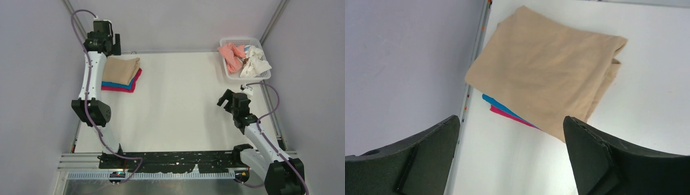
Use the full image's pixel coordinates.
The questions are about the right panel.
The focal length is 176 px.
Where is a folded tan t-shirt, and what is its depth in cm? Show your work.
Location: (544, 77)
Opposite edges: (487, 43), (603, 94)
Size in pixels = sqrt((603 - 487)**2 + (94 - 43)**2) = 127 px
Actual size ~ 27.9 cm
Depth = focal length * actual size / size in pixels = 176 * 27.9 / 127 = 38.7 cm
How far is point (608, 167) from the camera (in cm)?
7.9
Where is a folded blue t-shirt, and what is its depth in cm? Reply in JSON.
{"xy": [501, 106], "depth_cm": 40.5}
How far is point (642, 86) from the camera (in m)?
0.377
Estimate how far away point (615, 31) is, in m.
0.392
